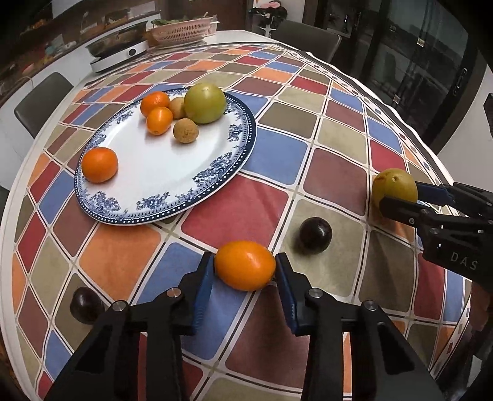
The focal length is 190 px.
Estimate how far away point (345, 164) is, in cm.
18.2
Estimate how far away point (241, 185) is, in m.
0.162
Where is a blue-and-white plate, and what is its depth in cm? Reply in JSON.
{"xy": [163, 176], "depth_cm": 16.1}
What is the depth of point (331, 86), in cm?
29.6
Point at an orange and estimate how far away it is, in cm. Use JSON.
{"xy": [245, 265], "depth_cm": 10.2}
